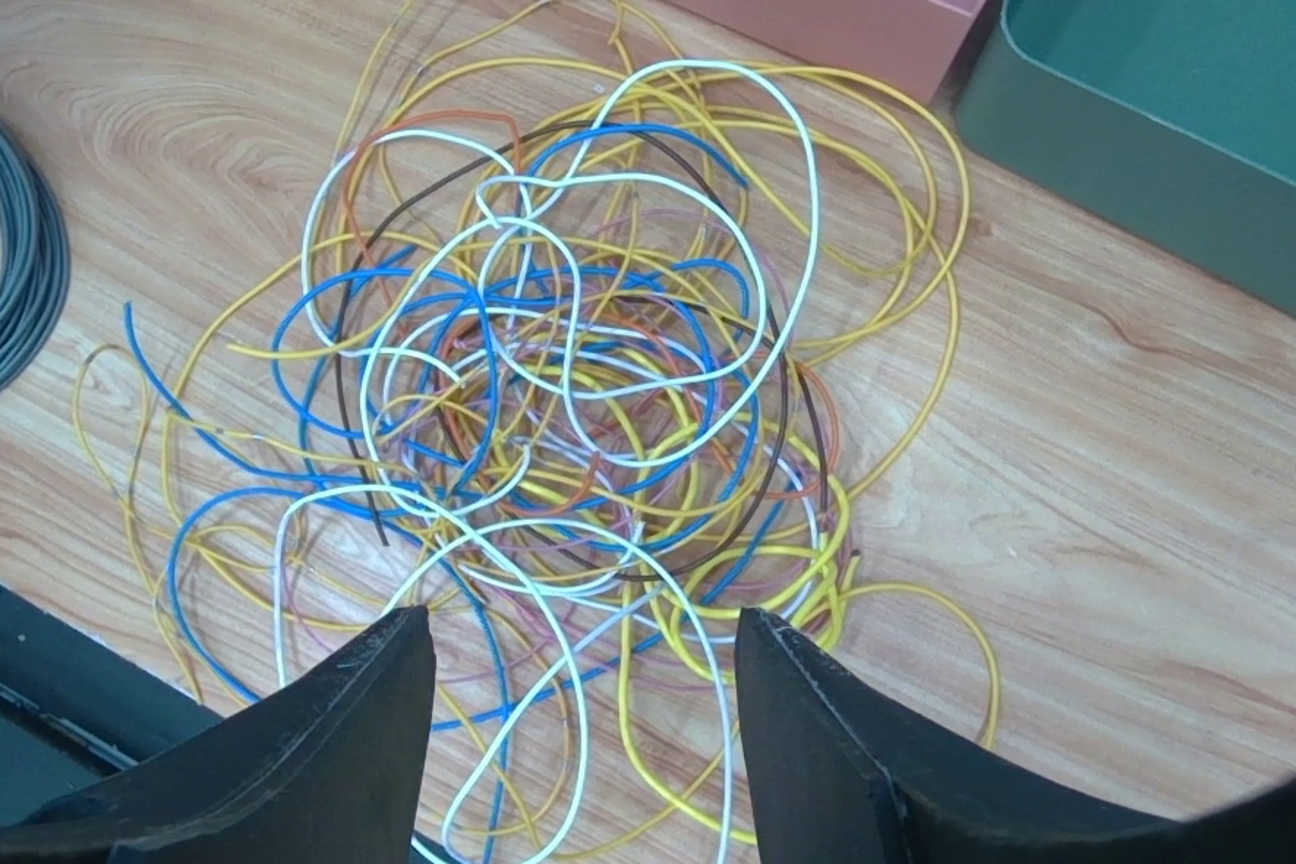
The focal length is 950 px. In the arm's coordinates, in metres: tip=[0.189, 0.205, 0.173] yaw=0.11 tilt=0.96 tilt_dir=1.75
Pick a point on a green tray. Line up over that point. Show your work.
Green tray: pixel (1289, 133)
Where the gripper would land: (641, 613)
Gap right in the picture ≈ 0.202 m
Gap up in the picture ≈ 0.146 m
Picture right, in the arm's axes = (cos(yaw), sin(yaw)) = (cos(0.11), sin(0.11)) = (0.994, 0.110)
Picture up, in the arm's axes = (-sin(yaw), cos(yaw)) = (-0.110, 0.994)
Move = gap right × picture right + gap up × picture up = 0.202 × (0.994, 0.110) + 0.146 × (-0.110, 0.994) = (0.185, 0.167) m
Target = tip + move = (0.189, 0.205) + (0.185, 0.167) = (0.374, 0.372) m
Distance to move = √(0.185² + 0.167²) = 0.249 m
Lined up to begin with (within 0.02 m)? 0.249 ≥ 0.02, so no
